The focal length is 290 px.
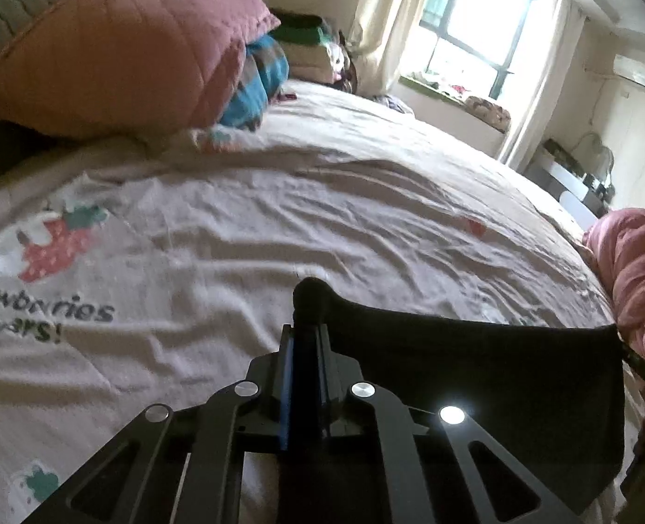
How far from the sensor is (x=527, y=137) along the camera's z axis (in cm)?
207.5

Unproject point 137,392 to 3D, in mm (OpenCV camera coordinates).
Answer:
(-116, 83, 141)

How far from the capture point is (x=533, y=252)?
0.483 m

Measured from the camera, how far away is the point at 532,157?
2267 millimetres

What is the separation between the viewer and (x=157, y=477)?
0.041 meters

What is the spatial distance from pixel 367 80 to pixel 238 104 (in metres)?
2.078

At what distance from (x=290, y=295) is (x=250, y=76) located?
41.8 centimetres

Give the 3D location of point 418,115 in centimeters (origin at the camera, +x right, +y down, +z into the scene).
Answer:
(91.0, -135.1, 231.5)

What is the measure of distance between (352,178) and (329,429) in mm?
395

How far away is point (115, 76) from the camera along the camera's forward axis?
0.247m

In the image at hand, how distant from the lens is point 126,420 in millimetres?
125

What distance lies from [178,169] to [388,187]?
12.07 inches

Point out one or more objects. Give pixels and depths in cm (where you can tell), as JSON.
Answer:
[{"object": "blue striped cloth", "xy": [257, 90], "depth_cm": 44.7}, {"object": "small black garment", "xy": [489, 379]}, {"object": "bed sheet", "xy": [257, 230], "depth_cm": 28.7}, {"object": "pink pillow", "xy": [117, 53], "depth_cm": 23.2}]

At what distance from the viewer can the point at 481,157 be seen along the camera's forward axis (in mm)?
1227

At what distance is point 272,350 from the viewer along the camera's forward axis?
0.659ft

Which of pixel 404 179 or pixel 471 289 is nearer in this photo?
pixel 471 289

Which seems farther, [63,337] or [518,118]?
[518,118]

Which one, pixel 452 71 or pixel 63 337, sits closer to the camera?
pixel 63 337
